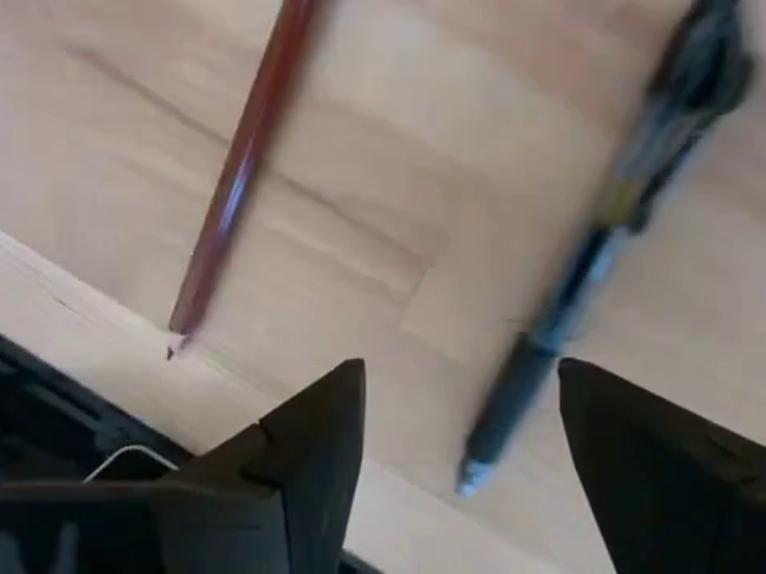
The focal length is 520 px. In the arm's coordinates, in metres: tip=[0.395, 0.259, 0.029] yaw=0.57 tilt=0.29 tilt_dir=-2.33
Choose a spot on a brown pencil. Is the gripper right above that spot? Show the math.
Brown pencil: pixel (238, 176)
Spot straight below the gripper: (481, 326)
Gap right in the image ≈ -0.062 m
Gap up in the image ≈ 0.034 m
Image right, in the arm's axes = (cos(yaw), sin(yaw)) = (cos(0.57), sin(0.57)) = (0.842, 0.540)
Image up, in the arm's axes = (-sin(yaw), cos(yaw)) = (-0.540, 0.842)
Move = gap right × image right + gap up × image up = -0.062 × (0.842, 0.540) + 0.034 × (-0.540, 0.842) = (-0.071, -0.005) m
New position = tip + move = (0.395, 0.259) + (-0.071, -0.005) = (0.324, 0.254) m
Length of the move = √((-0.071)² + (-0.005)²) = 0.071 m
Lined up (within 0.02 m)? 0.071 ≥ 0.02, so no
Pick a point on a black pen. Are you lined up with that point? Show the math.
Black pen: pixel (586, 271)
Spot straight below the gripper: (481, 326)
Gap right in the image ≈ 0.024 m
Gap up in the image ≈ 0.017 m
Image right, in the arm's axes = (cos(yaw), sin(yaw)) = (cos(0.57), sin(0.57)) = (0.842, 0.540)
Image up, in the arm's axes = (-sin(yaw), cos(yaw)) = (-0.540, 0.842)
Move = gap right × image right + gap up × image up = 0.024 × (0.842, 0.540) + 0.017 × (-0.540, 0.842) = (0.011, 0.027) m
New position = tip + move = (0.395, 0.259) + (0.011, 0.027) = (0.406, 0.286) m
Length of the move = √(0.011² + 0.027²) = 0.029 m
Lined up (within 0.02 m)? 0.029 ≥ 0.02, so no
